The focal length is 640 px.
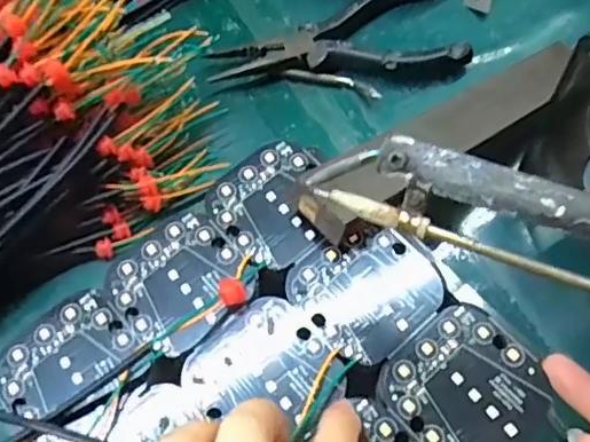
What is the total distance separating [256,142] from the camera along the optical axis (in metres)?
0.371

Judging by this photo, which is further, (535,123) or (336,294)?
(535,123)

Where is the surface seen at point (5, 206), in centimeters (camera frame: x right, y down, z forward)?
(-13.9, -0.7, 31.1)

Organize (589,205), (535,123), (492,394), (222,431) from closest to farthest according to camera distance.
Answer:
(589,205) → (222,431) → (492,394) → (535,123)

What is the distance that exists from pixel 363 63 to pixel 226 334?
0.192m

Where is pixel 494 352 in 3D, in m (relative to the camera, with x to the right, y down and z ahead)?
(0.077, 0.051, 0.248)

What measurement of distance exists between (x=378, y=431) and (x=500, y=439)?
4.4 centimetres

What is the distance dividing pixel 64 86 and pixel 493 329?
0.221 m

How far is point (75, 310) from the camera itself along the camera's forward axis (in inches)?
10.50

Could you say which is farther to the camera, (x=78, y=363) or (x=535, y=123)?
(x=535, y=123)

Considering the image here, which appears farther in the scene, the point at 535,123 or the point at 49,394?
the point at 535,123

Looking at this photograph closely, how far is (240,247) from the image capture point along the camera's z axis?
0.901 feet

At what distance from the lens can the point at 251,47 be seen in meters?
0.385

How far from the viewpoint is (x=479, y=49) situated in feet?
1.282

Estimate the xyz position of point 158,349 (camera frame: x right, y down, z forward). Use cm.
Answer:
(-5.4, 5.2, 25.8)

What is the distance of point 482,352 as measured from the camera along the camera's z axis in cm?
24.8

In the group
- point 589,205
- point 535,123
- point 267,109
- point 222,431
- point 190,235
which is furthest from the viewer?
point 267,109

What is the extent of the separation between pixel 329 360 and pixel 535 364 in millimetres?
79

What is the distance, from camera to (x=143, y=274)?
272mm

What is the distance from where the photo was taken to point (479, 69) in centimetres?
38.4

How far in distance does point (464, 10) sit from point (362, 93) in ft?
0.295

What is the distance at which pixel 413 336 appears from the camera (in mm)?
253

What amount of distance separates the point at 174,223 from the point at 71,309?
5.5cm
